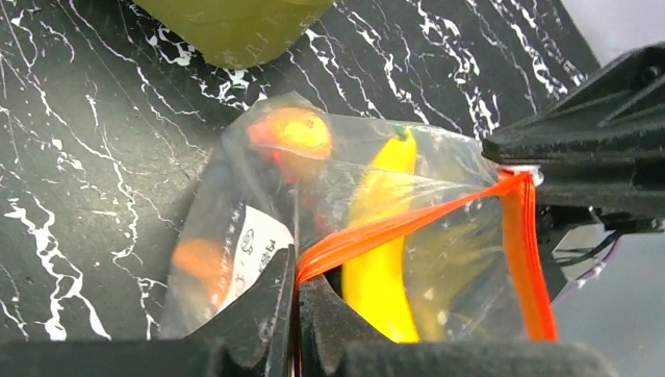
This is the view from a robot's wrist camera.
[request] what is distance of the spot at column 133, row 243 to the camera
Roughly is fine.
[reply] Depth: 14 in.
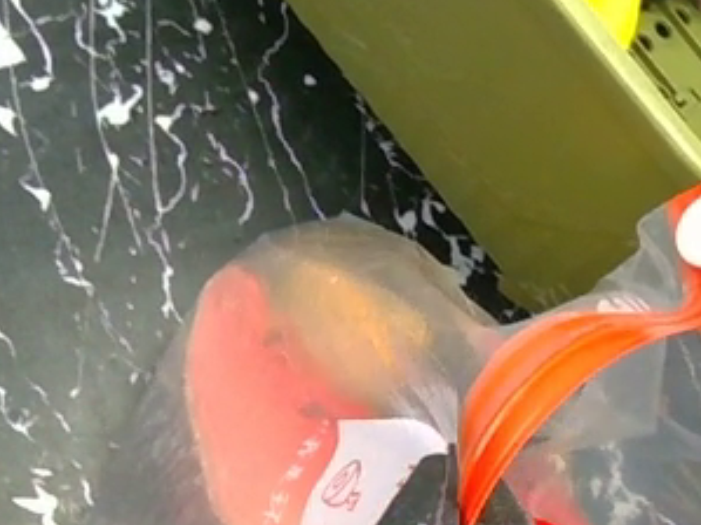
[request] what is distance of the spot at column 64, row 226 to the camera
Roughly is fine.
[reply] Depth: 16 in.
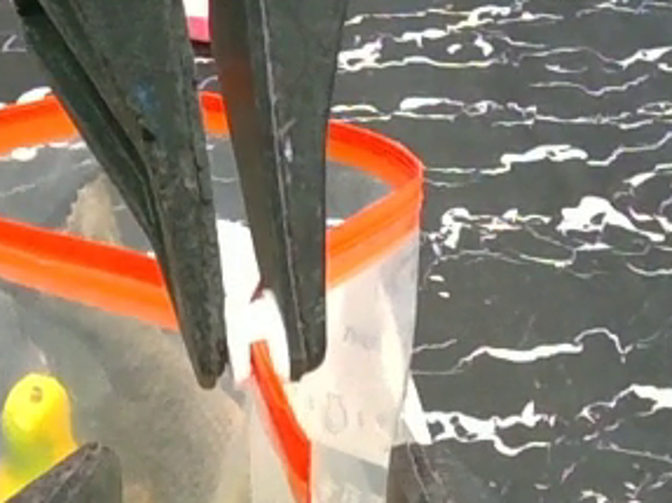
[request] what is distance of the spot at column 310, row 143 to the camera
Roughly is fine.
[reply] Depth: 6 in.
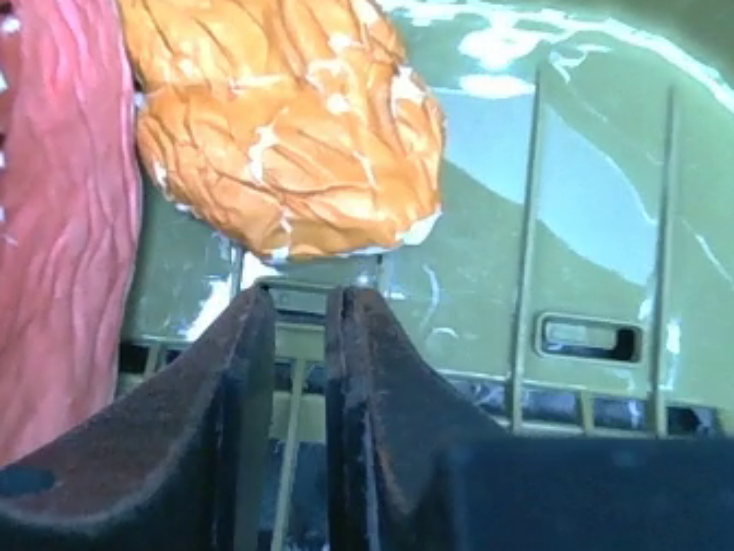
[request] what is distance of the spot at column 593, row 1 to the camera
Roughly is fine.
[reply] Depth: 8 in.
